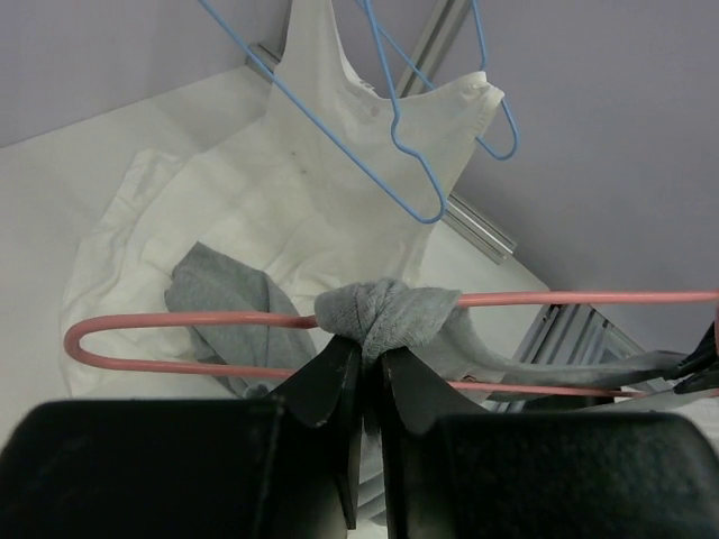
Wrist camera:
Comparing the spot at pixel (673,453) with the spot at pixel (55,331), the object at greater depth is the spot at pixel (55,331).
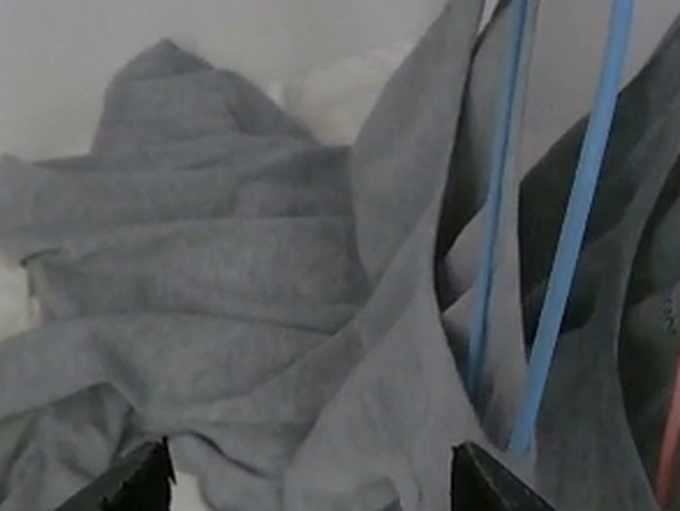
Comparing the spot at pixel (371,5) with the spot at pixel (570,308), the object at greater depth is the spot at pixel (371,5).
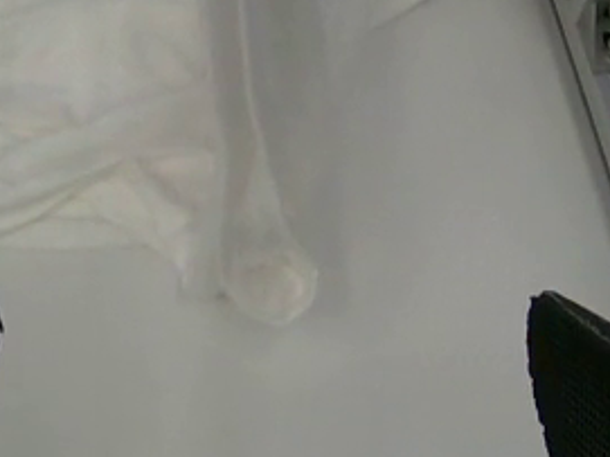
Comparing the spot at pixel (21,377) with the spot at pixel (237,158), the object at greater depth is the spot at pixel (21,377).
